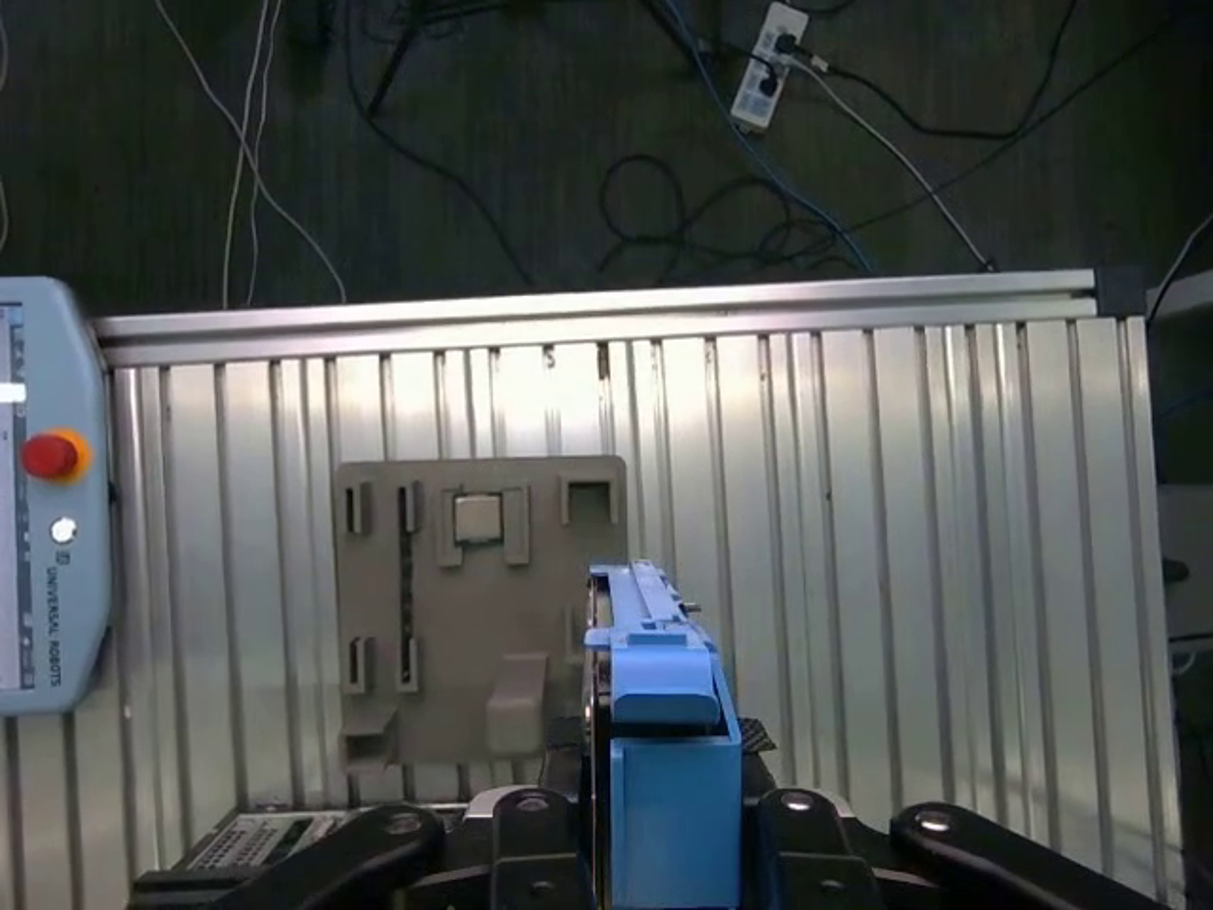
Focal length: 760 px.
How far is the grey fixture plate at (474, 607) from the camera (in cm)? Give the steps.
Real size ≈ 21.8 cm
Edge pixels: (480, 458), (487, 763)
Size in pixels = √((487 − 480)² + (763 − 458)²) = 305 px
Depth = focal length × real size / size in pixels = 760 × 21.8 / 305 = 54.3 cm
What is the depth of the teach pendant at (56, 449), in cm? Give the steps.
Real size ≈ 29.2 cm
Edge pixels: (56, 281), (56, 711)
Size in pixels = 711 − 281 = 430 px
Depth = focal length × real size / size in pixels = 760 × 29.2 / 430 = 51.6 cm
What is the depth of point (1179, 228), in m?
1.457
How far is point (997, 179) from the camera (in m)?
1.444
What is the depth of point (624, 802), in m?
0.119
